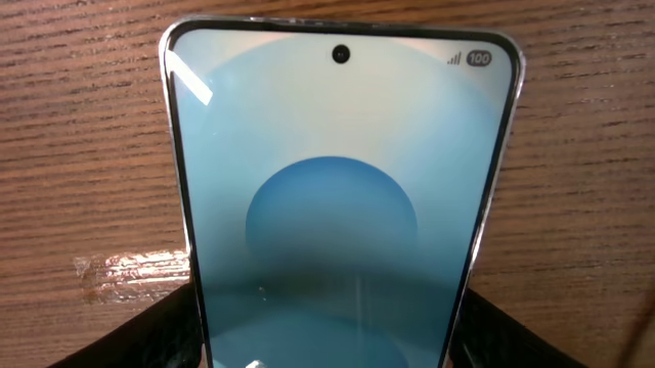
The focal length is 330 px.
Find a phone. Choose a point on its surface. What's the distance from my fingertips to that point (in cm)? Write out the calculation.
Where the fingertips would meet: at (324, 302), depth ≈ 9.5 cm
Phone: at (342, 118), depth ≈ 6.7 cm
Forward = object depth − fingertip depth = 6.7 − 9.5 = -2.8 cm
Right of the fingertips ≈ 0.4 cm
Down from the fingertips ≈ -4.7 cm
Distance = √(forward² + right² + down²) = √((-2.8)² + 0.4² + (-4.7)²) = 5.5 cm
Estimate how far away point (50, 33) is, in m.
0.07
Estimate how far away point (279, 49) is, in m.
0.06
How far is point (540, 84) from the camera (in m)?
0.07
